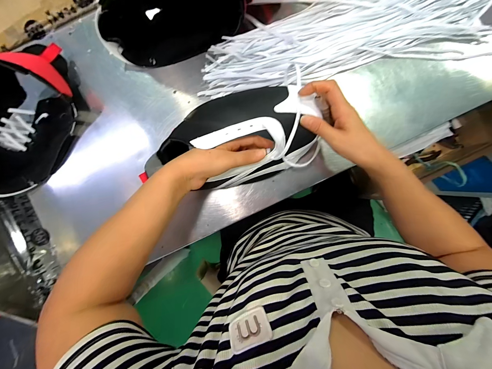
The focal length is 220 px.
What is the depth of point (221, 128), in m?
0.298
